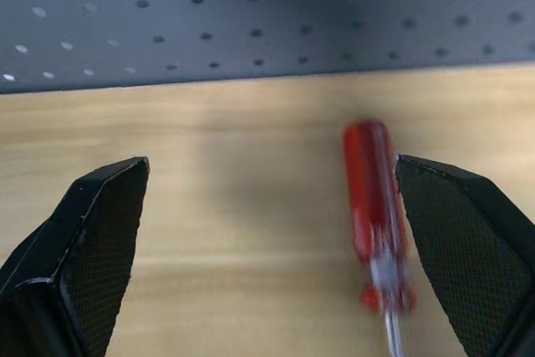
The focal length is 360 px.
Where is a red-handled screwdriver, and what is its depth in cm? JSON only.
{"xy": [378, 222], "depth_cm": 15.1}
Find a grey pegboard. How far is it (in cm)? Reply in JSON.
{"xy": [96, 3], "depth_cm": 16.2}
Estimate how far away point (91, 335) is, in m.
0.064
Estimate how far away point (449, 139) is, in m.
0.170
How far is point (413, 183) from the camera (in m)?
0.092
